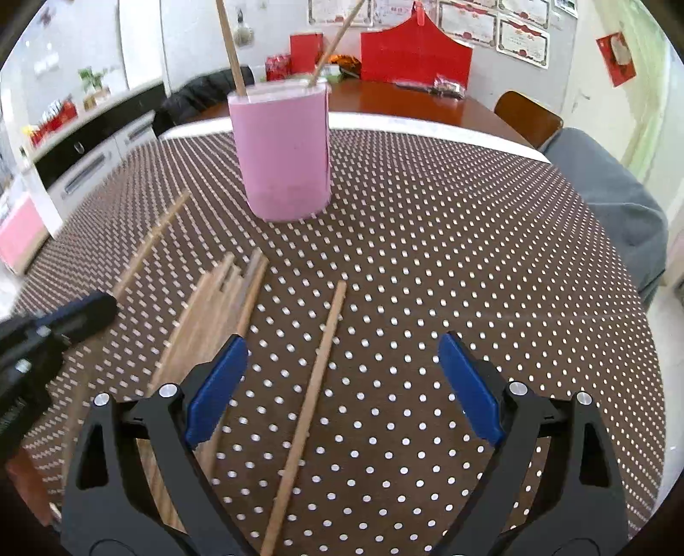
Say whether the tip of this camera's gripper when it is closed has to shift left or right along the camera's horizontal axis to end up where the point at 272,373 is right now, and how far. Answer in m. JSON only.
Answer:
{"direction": "left", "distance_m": 0.042}

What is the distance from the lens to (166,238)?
0.697ft

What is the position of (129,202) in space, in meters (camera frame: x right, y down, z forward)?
(-0.290, -0.083, 0.262)

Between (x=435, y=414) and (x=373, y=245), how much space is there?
0.13 metres

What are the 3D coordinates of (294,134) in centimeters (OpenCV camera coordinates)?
(-3.6, -9.3, 17.2)

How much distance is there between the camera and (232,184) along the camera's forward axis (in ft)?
0.89

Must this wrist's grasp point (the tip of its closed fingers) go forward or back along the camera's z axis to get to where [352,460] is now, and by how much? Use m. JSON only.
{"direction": "back", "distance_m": 0.025}

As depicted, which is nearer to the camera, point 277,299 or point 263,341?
point 263,341

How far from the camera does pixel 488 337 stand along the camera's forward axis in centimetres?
15.0

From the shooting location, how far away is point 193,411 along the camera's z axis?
6.2cm

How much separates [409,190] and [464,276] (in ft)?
0.38

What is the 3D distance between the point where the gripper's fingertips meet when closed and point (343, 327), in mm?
29

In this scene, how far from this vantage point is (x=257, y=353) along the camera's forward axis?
14.5 centimetres

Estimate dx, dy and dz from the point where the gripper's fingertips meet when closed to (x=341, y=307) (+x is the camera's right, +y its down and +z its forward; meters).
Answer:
(-0.003, -0.008, 0.039)

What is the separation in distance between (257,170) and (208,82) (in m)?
0.79

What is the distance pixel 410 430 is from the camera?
0.377 feet

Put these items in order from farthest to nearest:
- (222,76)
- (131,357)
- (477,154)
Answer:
(222,76) → (477,154) → (131,357)

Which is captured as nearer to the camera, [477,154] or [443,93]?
[477,154]

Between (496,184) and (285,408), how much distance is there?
0.33 m

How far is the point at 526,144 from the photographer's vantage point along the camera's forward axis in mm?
429

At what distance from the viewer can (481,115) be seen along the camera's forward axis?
54.8cm

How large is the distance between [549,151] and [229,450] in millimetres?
797

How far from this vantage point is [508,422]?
0.180 ft

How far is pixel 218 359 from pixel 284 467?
0.07 meters

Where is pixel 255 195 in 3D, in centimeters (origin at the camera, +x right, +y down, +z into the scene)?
(-7.6, -5.9, 21.5)

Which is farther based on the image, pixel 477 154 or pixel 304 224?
pixel 477 154

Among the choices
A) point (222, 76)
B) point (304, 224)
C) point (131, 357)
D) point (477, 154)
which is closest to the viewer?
point (131, 357)
